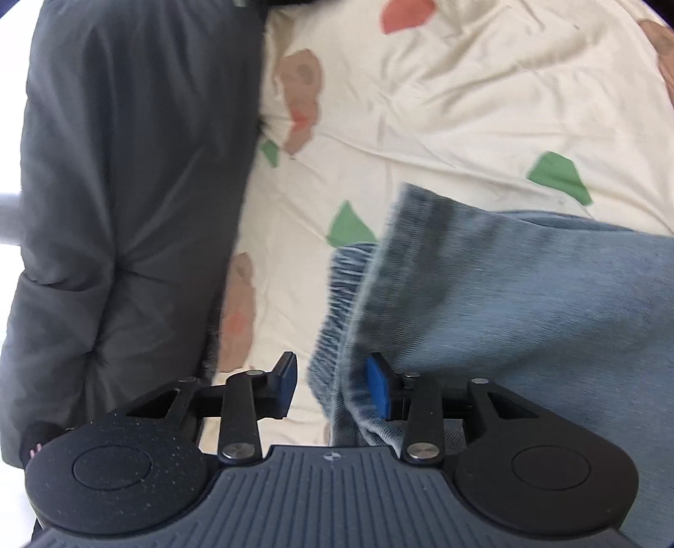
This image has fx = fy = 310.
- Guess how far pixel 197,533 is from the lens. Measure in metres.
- Roughly 0.035 metres.
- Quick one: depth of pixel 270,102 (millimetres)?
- Roughly 391 millimetres.
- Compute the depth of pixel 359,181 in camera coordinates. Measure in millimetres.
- Roughly 310 millimetres.
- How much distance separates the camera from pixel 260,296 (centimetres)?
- Roughly 42.9 centimetres.
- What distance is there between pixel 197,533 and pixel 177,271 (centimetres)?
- Roughly 47.7 centimetres.
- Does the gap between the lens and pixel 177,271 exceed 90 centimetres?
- No.
